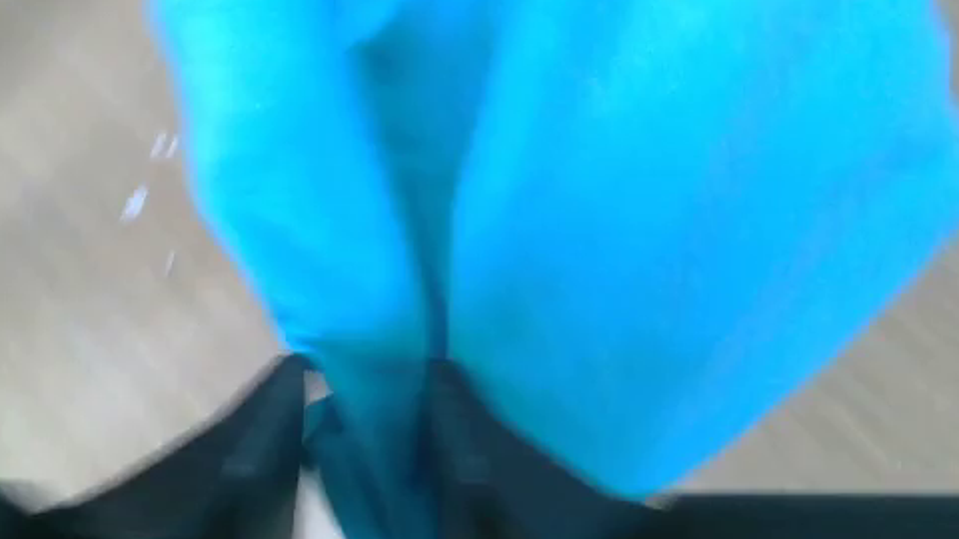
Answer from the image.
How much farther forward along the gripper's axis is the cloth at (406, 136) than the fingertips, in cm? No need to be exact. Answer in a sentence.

The fingertips would draw level with the cloth at (406, 136) after a forward move of 5 centimetres.

